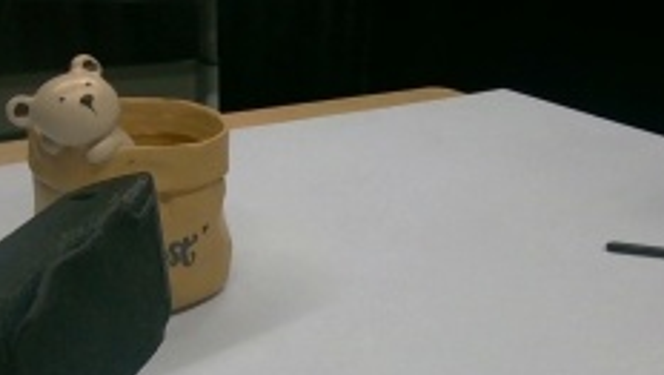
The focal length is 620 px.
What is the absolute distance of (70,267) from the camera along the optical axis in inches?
2.58

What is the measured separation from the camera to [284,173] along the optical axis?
1.443ft

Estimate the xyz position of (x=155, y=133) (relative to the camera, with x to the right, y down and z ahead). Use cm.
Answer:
(-8.0, -2.5, 30.0)

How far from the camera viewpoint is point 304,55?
2.660 metres

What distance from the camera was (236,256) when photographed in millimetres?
325

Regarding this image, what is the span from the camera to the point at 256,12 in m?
2.454

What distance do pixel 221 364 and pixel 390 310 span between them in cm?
8.3

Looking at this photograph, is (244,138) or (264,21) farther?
(264,21)

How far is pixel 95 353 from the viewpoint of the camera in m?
0.072

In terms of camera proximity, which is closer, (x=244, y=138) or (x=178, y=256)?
(x=178, y=256)

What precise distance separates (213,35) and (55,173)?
1.718 metres

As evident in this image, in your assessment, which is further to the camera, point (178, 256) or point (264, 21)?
point (264, 21)

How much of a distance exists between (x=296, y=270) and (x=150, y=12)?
1777 millimetres

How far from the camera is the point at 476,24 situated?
127.7 centimetres

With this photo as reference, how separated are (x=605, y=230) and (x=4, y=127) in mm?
1666

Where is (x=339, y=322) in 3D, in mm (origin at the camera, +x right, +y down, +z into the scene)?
(4, 60, 275)

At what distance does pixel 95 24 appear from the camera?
185.6 centimetres
